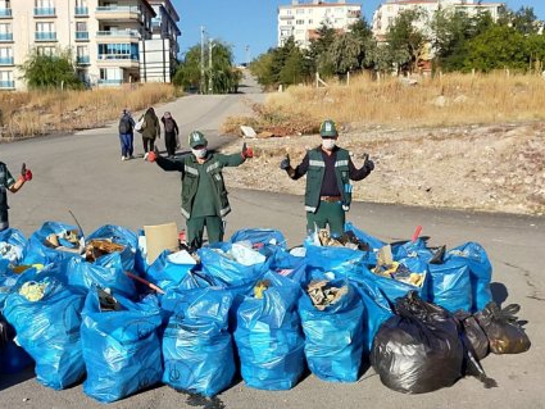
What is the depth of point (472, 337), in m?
4.902
